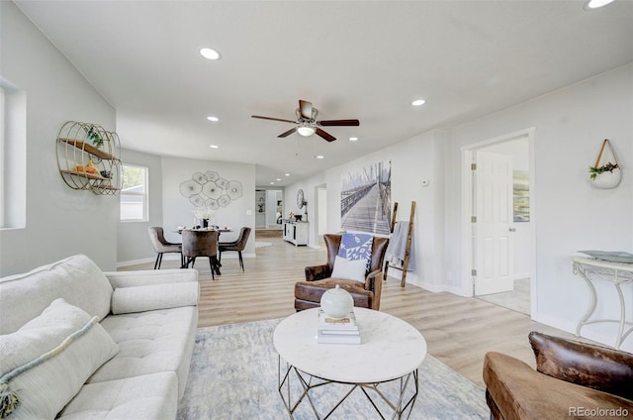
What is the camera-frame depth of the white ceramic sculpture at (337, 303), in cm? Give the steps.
Edge pixels: (337, 284), (337, 318)
True size across the line of sight ≈ 19.5 cm
Apparent size = 318 - 284 = 34 px
Focal length ≈ 260 px
Depth = focal length × true size / apparent size = 260 × 19.5 / 34 = 149.1 cm
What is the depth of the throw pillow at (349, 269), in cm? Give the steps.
Edge pixels: (333, 265), (366, 271)
True size across the line of sight ≈ 35.0 cm
Apparent size = √((366 - 333)² + (271 - 265)²) = 34 px
Depth = focal length × true size / apparent size = 260 × 35.0 / 34 = 267.6 cm
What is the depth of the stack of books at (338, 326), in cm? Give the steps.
Edge pixels: (316, 336), (360, 336)
True size across the line of sight ≈ 23.7 cm
Apparent size = 360 - 316 = 44 px
Depth = focal length × true size / apparent size = 260 × 23.7 / 44 = 140.0 cm
